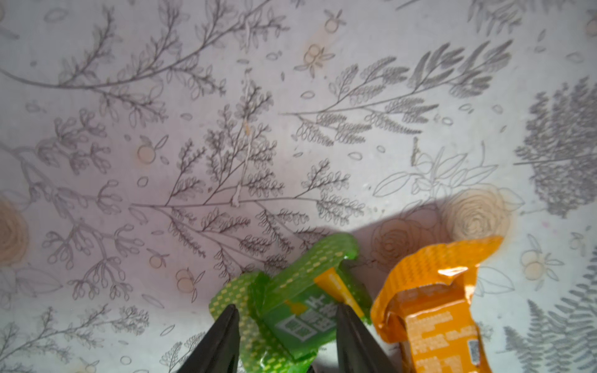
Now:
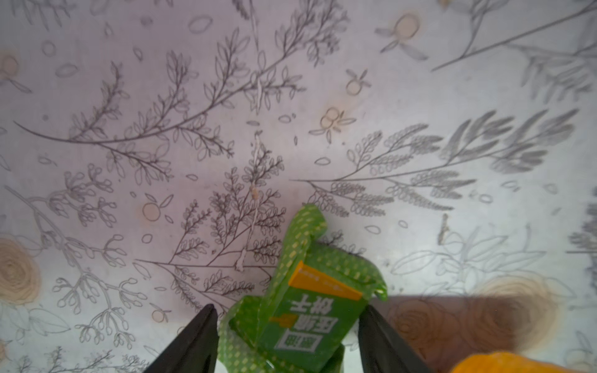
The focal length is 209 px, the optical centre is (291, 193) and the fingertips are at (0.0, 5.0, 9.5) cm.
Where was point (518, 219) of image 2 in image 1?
[474, 137]
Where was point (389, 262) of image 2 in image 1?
[371, 185]
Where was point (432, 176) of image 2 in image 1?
[402, 103]
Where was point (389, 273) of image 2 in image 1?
[371, 195]
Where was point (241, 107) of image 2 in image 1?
[231, 46]
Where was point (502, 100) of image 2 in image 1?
[454, 34]
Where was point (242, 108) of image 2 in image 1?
[232, 47]
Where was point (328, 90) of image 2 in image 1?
[309, 29]
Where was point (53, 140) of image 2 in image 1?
[42, 86]
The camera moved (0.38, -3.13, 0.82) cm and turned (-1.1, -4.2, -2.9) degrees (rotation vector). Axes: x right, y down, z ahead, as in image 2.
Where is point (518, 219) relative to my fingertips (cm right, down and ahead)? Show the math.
Same point in image 1: (474, 137)
Lens distortion: small, but non-square pixels can throw off triangulation
Estimated depth ≈ 8.3 cm
Right of the camera = (x - centre x) · depth / focal length = (518 - 291) · 8.3 / 209 = 9.0 cm
Down from the camera = (y - centre y) · depth / focal length = (219 - 193) · 8.3 / 209 = 1.0 cm
From the fingertips = (right, down, depth) - fingertips = (9.0, 1.0, 8.3) - (0.0, 5.0, 9.5) = (9.0, -4.0, -1.2) cm
Between the fingers? no
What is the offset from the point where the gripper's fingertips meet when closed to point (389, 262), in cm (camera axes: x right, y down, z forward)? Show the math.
Same point in image 1: (371, 185)
Lens distortion: small
With the camera's turn undone = (371, 185) rotated by (1.1, 4.2, 2.9) degrees = (390, 185)
Shift in y = 185 - 262 = -77 px
Pixels from centre = 185 - 193 = -8 px
Depth = (focal length · move down - pixels from centre · move ahead) / shift = (209 · (-3.13) - (-8) · 0.82) / (-77) = (-654.17 - (-6.56)) / (-77) = -647.61 / (-77) = 8.4 cm
Right of the camera ≈ 4.0 cm
Down from the camera ≈ 2.6 cm
From the fingertips = (right, down, depth) - fingertips = (4.0, 2.6, 8.4) - (0.0, 5.0, 9.5) = (4.0, -2.4, -1.1) cm
Between the fingers? no
